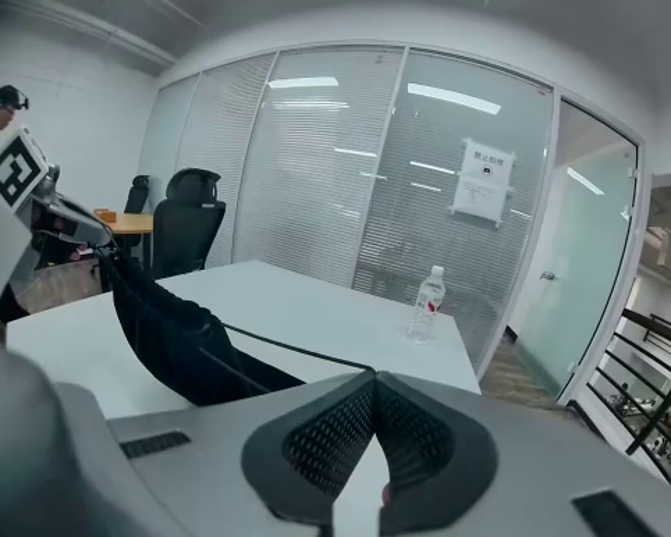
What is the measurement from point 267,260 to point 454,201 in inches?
54.86

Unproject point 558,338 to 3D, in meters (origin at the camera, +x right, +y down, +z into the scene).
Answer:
(1.991, 0.649, 1.194)

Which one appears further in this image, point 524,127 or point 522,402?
point 522,402

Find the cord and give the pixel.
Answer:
(301,351)

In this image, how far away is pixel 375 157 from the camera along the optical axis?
1244 mm

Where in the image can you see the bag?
[167,331]

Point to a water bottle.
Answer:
(422, 303)

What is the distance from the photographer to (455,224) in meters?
1.135

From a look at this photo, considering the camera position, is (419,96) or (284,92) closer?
(419,96)

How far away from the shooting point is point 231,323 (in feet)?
1.633

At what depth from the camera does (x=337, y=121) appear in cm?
129.1

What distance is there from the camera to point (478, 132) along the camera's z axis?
0.984m

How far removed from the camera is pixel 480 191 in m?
1.039

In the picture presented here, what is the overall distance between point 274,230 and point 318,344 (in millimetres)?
1264

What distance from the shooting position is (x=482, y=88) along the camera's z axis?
2.985ft

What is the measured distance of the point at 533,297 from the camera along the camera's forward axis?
1.725m

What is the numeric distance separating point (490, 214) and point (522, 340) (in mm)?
1806

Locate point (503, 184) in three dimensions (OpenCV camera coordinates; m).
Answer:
(0.996, -0.533, 0.979)

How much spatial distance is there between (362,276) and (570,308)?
190.7 cm

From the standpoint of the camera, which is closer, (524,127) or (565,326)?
(524,127)
